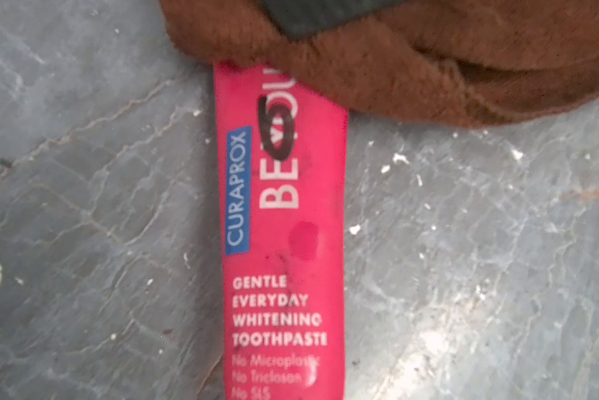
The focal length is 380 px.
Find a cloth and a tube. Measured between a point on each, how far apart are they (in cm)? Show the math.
Cloth: pixel (507, 42), depth ≈ 9.6 cm
Tube: pixel (281, 255), depth ≈ 8.7 cm
Difference in the image plane ≈ 7.5 cm
Depth difference = 9.6 - 8.7 = 0.9 cm
Total distance = sqrt(difference in the image plane^2 + depth difference^2) = sqrt(7.5^2 + 0.9^2) = 7.6 cm
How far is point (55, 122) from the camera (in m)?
0.11
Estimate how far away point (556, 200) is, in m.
0.13
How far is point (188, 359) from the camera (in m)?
0.11
